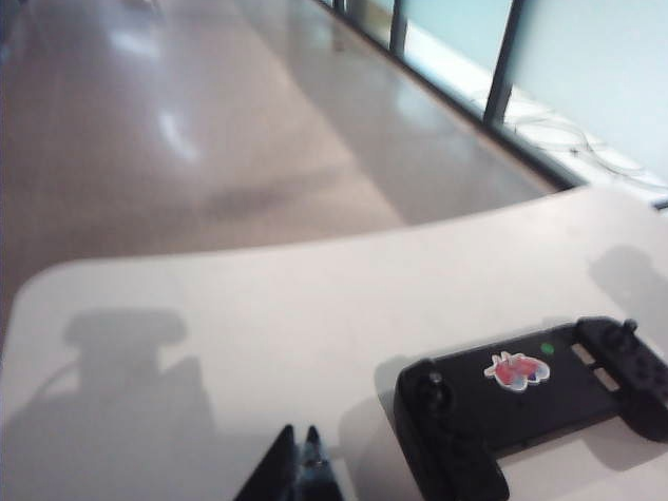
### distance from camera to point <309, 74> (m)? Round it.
2.8

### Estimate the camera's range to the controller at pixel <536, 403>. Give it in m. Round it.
0.3

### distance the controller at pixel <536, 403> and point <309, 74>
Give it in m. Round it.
2.7

